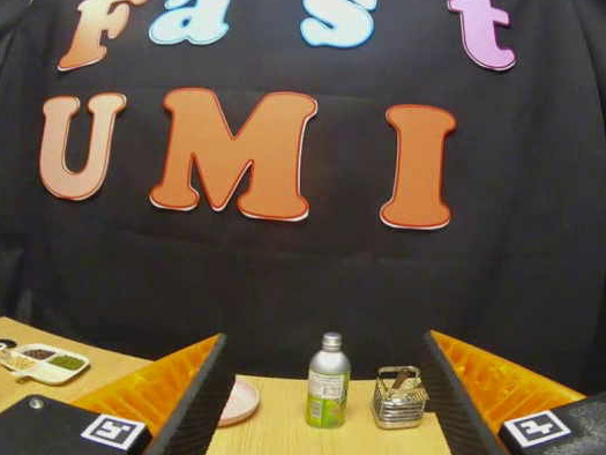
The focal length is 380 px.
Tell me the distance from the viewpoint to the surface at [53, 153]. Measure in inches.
35.0 in
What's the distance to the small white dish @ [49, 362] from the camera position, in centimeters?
57.6 cm
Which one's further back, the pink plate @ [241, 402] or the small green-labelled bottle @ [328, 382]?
the pink plate
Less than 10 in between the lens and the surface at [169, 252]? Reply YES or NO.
NO
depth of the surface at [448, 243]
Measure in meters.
0.800 m
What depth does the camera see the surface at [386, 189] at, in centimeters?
81.0 cm
